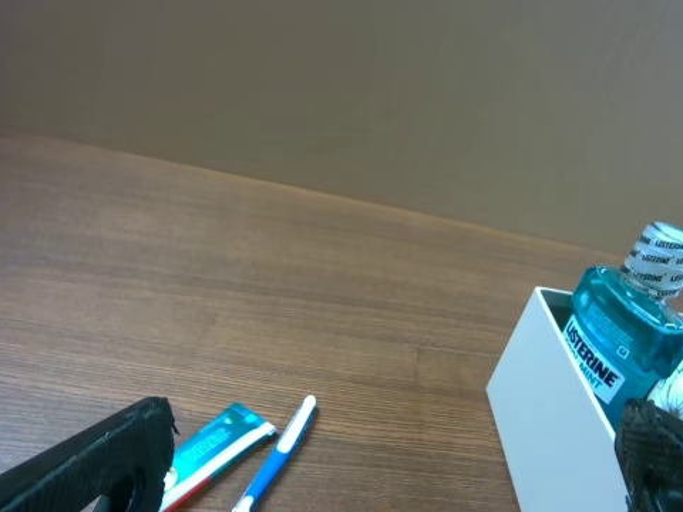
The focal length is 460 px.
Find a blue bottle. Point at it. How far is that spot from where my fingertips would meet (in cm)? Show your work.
Where the fingertips would meet: at (393, 420), depth ≈ 9.5 cm
Blue bottle: at (626, 332), depth ≈ 25.4 cm
Forward = object depth - fingertip depth = 25.4 - 9.5 = 15.9 cm
Right of the fingertips ≈ 12.7 cm
Down from the fingertips ≈ 0.8 cm
Distance = √(forward² + right² + down²) = √(15.9² + 12.7² + 0.8²) = 20.4 cm
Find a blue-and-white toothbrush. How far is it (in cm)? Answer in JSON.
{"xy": [300, 421], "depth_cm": 28.3}
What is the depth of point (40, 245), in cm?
38.2
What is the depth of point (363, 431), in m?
0.300
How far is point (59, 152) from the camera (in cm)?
52.5
